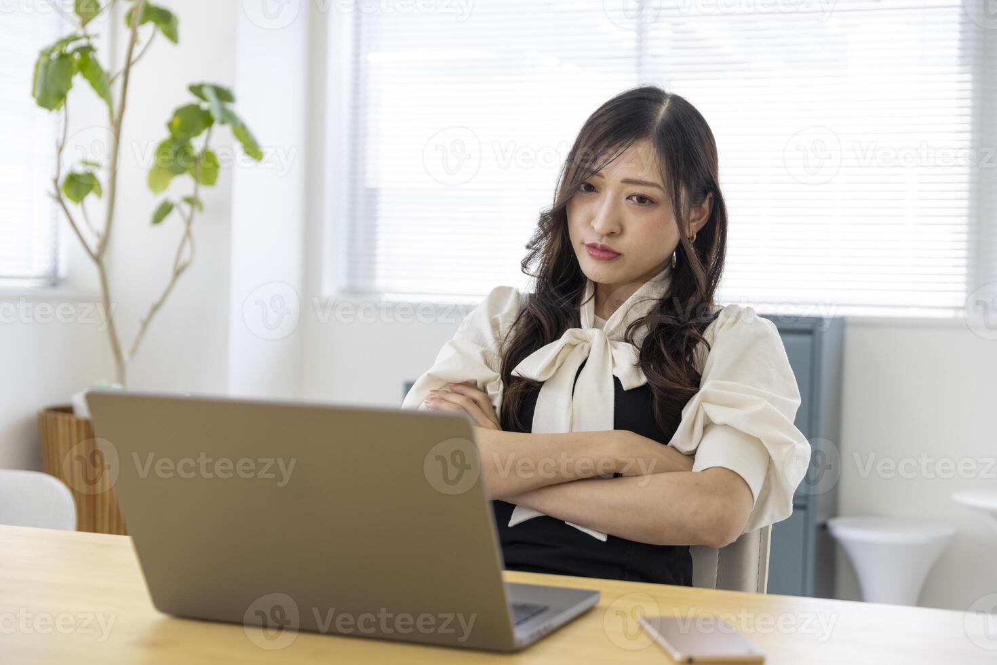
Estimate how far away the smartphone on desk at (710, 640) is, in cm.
92.2
